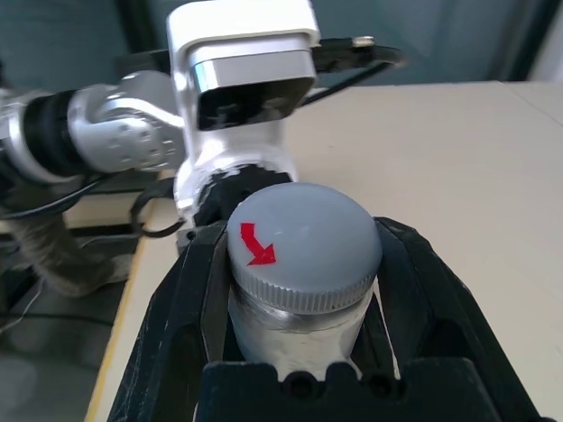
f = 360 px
What is the depth value of the cap at x=300, y=237, in centimetres? 10.7cm
If you measured straight from the spot at pixel x=429, y=132 to the cap at x=300, y=237 with a ruler, what would you get, in centimetres? 49.8cm
Determine whether the spot at pixel x=423, y=356 is located at a distance greater than 20cm from the camera. No
How much distance separates the camera from the spot at pixel x=444, y=212, in centimetres? 39.5cm
At what distance from the camera does the spot at pixel x=429, y=132 appear, in centimetres? 53.8cm
please estimate depth for the spot at pixel x=420, y=291
(Unit: centimetres) 8.7cm
how far away is the spot at pixel x=158, y=114 from the camera in this shot
(Unit: centimetres) 22.1cm
Looking at this photo, what's the depth of the spot at pixel x=214, y=31, in centimetres? 12.7cm
